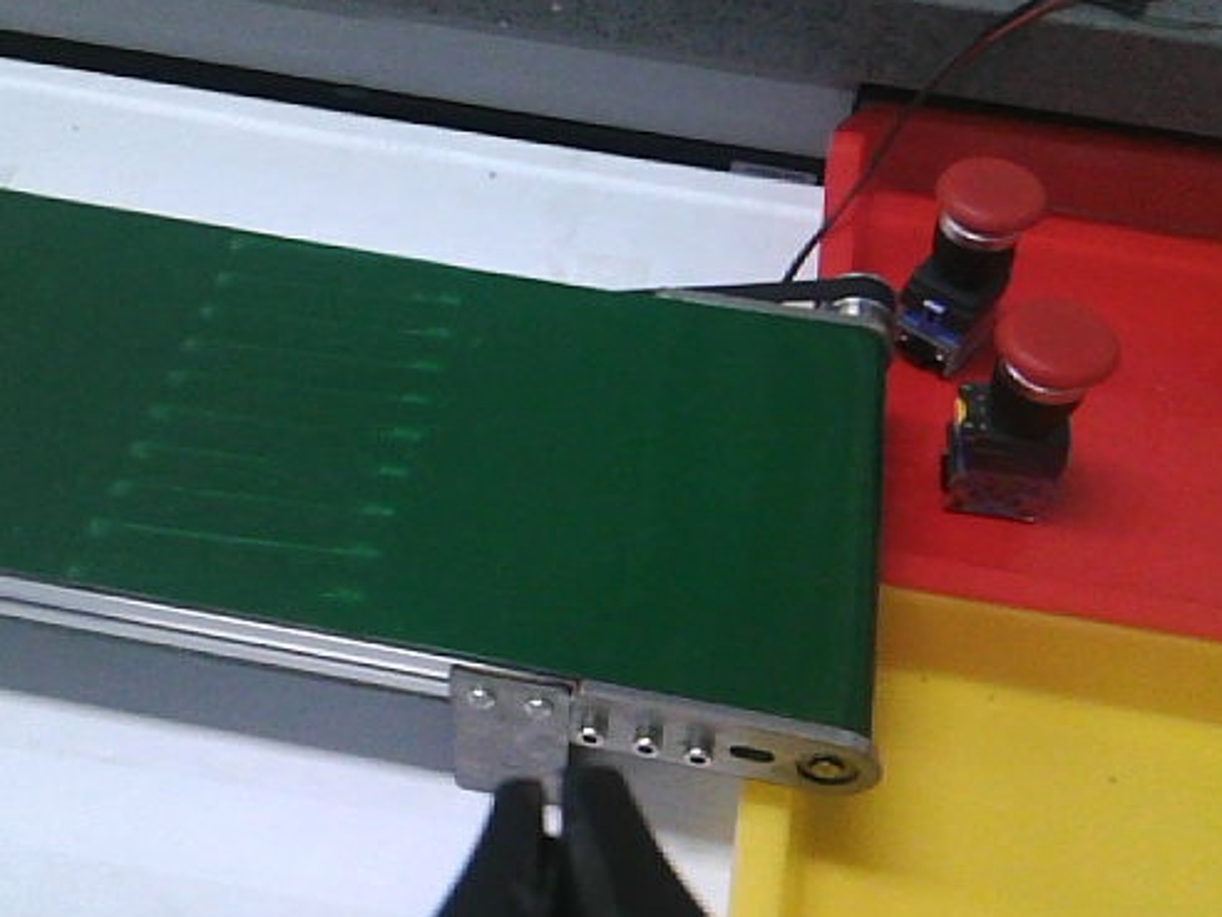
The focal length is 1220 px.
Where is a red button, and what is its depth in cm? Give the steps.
Pixel: (989, 195)
Edges: (937, 196), (1044, 196)
Span in pixels = 1044 - 937 = 107 px
Real span ≈ 3.6 cm
Depth = focal length * real span / span in pixels = 1220 * 3.6 / 107 = 41.0 cm
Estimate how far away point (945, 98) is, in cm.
51.7
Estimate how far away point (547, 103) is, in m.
0.565
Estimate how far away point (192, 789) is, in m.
0.374
